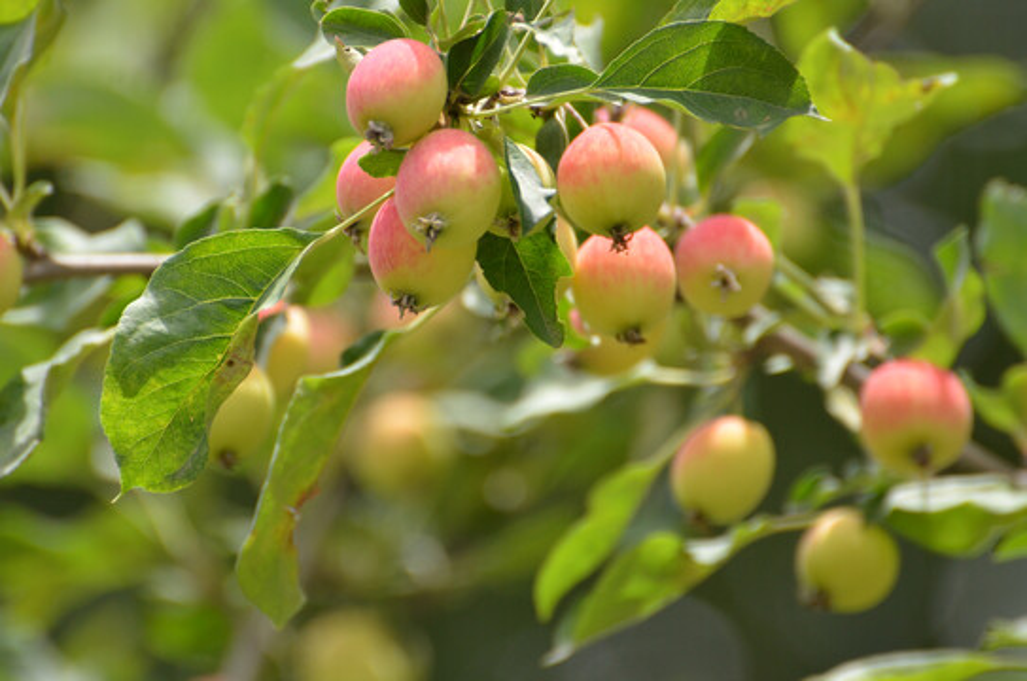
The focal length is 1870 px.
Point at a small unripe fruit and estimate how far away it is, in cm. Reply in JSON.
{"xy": [611, 182], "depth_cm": 40.5}
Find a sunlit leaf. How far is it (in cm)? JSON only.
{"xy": [190, 350], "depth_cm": 42.0}
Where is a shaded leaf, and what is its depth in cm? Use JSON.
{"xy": [301, 481], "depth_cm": 45.0}
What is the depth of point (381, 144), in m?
0.402
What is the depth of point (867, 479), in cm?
55.7
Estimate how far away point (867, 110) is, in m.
0.527
